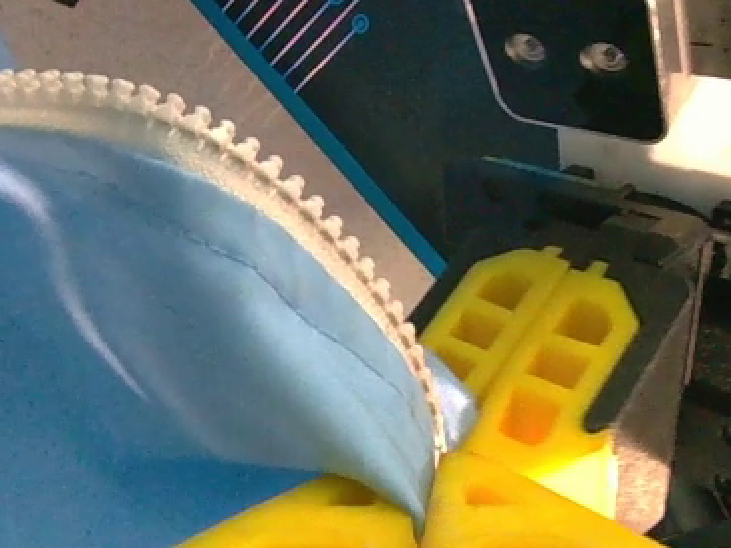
Between the spot at x=573, y=360 and the toothed whitish strip near x=171, y=120, which is at greater depth?
The spot at x=573, y=360.

What's the distance between the toothed whitish strip near x=171, y=120 and the spot at x=167, y=92?
51.6 cm.

Does the spot at x=644, y=461 appear deeper in the image than the spot at x=167, y=92?
No.

Tell me how far it is between the spot at x=473, y=342 and the spot at x=24, y=545.
8.7 cm.

Which has more distance from the camera: the spot at x=24, y=545 or the spot at x=247, y=400?
The spot at x=24, y=545.

Depth estimate for the spot at x=126, y=100, please.
8.9 cm.

